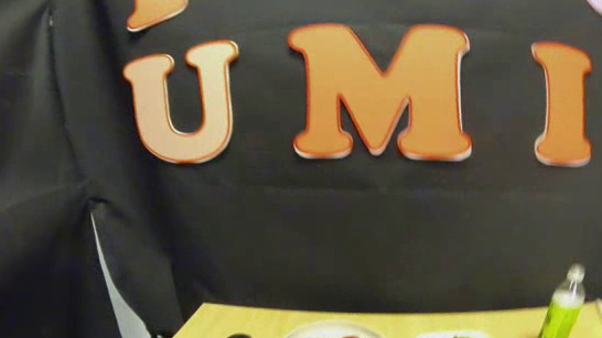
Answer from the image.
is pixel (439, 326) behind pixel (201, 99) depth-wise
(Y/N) N
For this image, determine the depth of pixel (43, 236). 736 mm
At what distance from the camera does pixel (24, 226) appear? 682 mm
